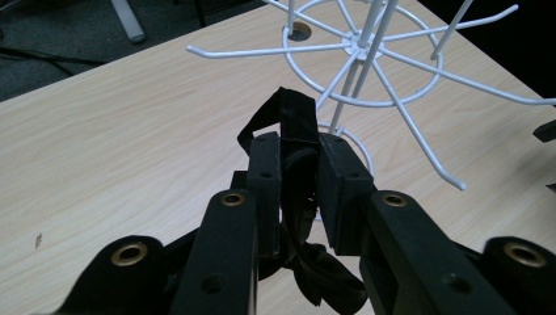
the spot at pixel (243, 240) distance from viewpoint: 6.1 cm
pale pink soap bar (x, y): no pale pink soap bar visible
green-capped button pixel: not in view
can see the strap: yep
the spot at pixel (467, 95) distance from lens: 44.1 cm
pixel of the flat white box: not in frame
